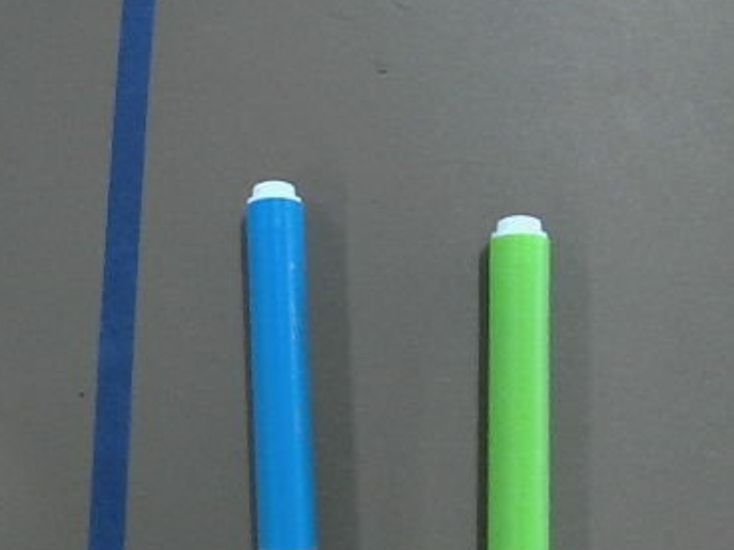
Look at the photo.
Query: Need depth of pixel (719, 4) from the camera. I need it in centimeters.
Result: Around 27.5 centimeters.
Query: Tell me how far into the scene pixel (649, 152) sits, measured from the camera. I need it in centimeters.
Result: Around 26.8 centimeters.
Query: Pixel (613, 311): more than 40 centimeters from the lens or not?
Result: No.
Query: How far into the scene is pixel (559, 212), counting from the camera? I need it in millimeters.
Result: Around 265 millimeters.
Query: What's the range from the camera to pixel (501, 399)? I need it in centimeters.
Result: Around 24.5 centimeters.
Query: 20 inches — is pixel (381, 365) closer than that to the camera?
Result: Yes.
